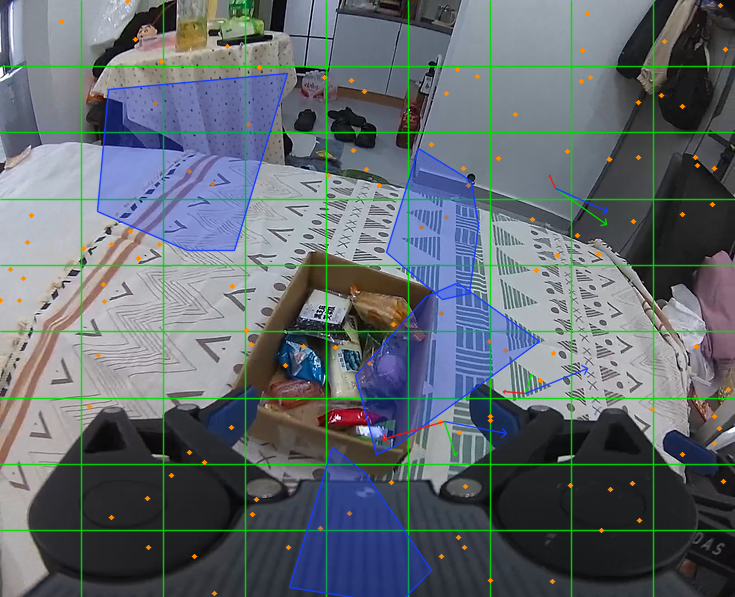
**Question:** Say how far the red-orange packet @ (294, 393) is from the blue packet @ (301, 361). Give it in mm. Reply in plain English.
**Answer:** Approximately 35 millimetres.

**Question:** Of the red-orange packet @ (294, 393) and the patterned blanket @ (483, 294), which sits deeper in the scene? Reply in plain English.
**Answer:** The patterned blanket, I'd say.

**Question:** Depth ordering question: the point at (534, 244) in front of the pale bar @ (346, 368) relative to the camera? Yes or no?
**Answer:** No.

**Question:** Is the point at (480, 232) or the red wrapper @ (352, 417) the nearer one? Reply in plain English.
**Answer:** It's the red wrapper @ (352, 417).

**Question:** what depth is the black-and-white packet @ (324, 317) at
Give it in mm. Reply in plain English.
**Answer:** It's about 370 millimetres away.

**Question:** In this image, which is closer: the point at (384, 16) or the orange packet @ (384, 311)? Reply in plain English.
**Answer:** That would be the orange packet @ (384, 311).

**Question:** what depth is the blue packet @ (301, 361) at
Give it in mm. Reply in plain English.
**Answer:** The camera is 354 millimetres from the blue packet @ (301, 361).

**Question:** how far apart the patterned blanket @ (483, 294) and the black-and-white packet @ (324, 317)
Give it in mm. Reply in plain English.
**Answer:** It's about 298 millimetres.

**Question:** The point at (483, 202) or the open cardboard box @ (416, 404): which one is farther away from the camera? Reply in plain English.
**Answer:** The point at (483, 202), it's more distant.

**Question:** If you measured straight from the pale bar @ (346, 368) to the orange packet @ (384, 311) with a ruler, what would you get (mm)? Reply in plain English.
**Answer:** The distance is about 76 millimetres.

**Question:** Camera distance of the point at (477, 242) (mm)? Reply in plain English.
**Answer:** Estimated at 637 millimetres.

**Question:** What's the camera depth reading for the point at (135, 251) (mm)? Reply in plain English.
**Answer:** Estimated at 484 millimetres.

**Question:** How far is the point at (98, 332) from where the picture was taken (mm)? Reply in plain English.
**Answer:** Close to 374 millimetres.

